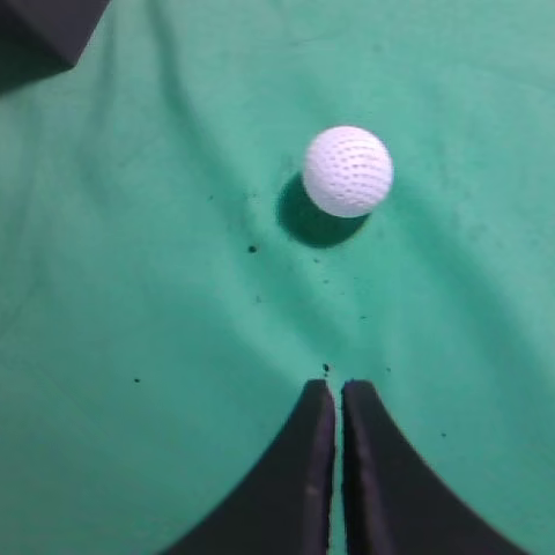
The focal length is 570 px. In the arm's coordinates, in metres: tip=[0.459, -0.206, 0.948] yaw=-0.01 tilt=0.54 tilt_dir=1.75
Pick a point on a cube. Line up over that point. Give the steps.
Cube: pixel (30, 28)
Where the gripper would land: (360, 344)
Error right in the picture ≈ -0.146 m
Error up in the picture ≈ 0.145 m
Picture right, in the arm's axes = (cos(yaw), sin(yaw)) = (cos(-0.01), sin(-0.01)) = (1.000, -0.010)
Picture up, in the arm's axes = (-sin(yaw), cos(yaw)) = (0.010, 1.000)
Move = error right × picture right + error up × picture up = -0.146 × (1.000, -0.010) + 0.145 × (0.010, 1.000) = (-0.145, 0.146) m
New position = tip + move = (0.459, -0.206) + (-0.145, 0.146) = (0.314, -0.060) m
Length of the move = √((-0.145)² + 0.146²) = 0.206 m
Lined up before the move (within 0.02 m)? 0.206 ≥ 0.02, so no
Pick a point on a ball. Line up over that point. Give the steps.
Ball: pixel (348, 171)
Where the gripper would land: (360, 344)
Error right in the picture ≈ -0.003 m
Error up in the picture ≈ 0.074 m
Picture right, in the arm's axes = (cos(yaw), sin(yaw)) = (cos(-0.01), sin(-0.01)) = (1.000, -0.010)
Picture up, in the arm's axes = (-sin(yaw), cos(yaw)) = (0.010, 1.000)
Move = error right × picture right + error up × picture up = -0.003 × (1.000, -0.010) + 0.074 × (0.010, 1.000) = (-0.002, 0.074) m
New position = tip + move = (0.459, -0.206) + (-0.002, 0.074) = (0.457, -0.132) m
Length of the move = √((-0.002)² + 0.074²) = 0.074 m
Lined up before the move (within 0.02 m)? 0.074 ≥ 0.02, so no
